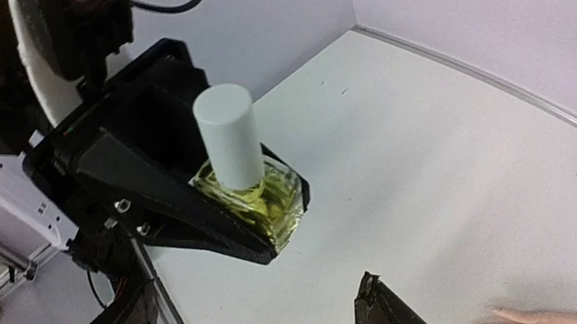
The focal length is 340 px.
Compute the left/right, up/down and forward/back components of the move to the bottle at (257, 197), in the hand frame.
left 0.2cm; up 2.1cm; forward 2.3cm
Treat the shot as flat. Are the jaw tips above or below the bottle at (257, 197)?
below
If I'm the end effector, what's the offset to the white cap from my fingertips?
left 0.9cm; up 4.9cm; forward 1.5cm
